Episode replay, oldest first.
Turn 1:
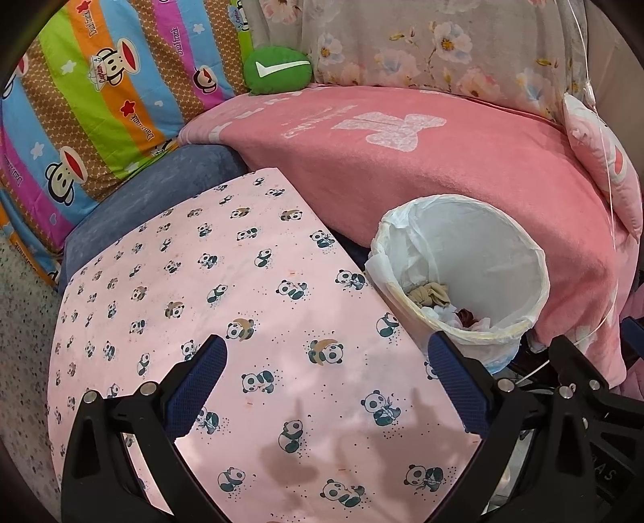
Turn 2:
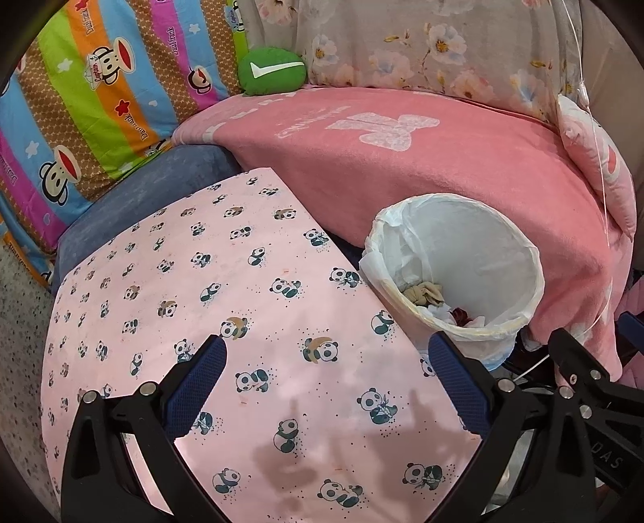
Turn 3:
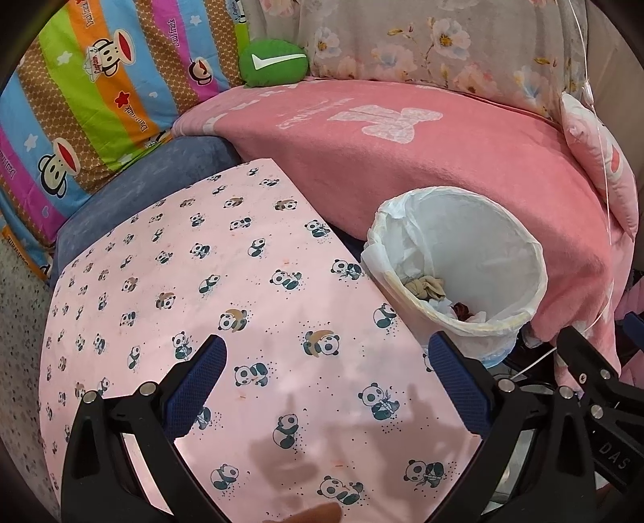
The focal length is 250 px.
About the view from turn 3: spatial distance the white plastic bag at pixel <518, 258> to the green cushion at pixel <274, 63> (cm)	125.2
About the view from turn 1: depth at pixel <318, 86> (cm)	102.1
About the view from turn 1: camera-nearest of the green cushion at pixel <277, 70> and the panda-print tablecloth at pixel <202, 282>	panda-print tablecloth
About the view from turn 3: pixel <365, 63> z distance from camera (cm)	81.8
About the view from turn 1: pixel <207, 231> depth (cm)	38.8
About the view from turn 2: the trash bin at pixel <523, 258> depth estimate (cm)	27.6
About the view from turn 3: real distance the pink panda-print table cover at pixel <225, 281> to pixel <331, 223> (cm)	36.1
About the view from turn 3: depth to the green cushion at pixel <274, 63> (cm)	88.3
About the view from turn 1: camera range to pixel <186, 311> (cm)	28.2
